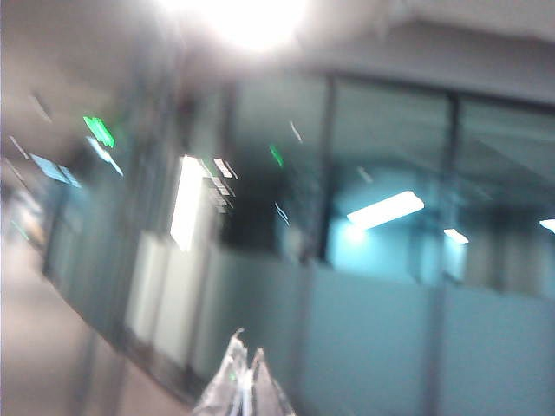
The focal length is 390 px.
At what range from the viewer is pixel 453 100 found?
9.878ft

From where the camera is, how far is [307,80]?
120.47 inches

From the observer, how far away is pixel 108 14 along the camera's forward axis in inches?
107.64

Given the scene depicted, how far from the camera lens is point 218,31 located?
2767 mm

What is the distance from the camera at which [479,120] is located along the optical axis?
123.09 inches

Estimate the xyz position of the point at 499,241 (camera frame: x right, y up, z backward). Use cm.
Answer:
(178.7, -26.9, -329.1)

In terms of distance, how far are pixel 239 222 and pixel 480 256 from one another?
2069 mm

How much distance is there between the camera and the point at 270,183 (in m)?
3.419

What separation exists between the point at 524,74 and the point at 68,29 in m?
3.352

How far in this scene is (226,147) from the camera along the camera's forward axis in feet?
10.938

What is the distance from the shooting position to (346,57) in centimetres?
291.1

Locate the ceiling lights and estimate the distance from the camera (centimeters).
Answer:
(251, 18), 261.2 centimeters

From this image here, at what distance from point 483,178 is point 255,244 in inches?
79.36

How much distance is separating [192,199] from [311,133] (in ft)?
4.026

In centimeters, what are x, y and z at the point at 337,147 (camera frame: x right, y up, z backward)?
(43.8, 50.9, -326.2)
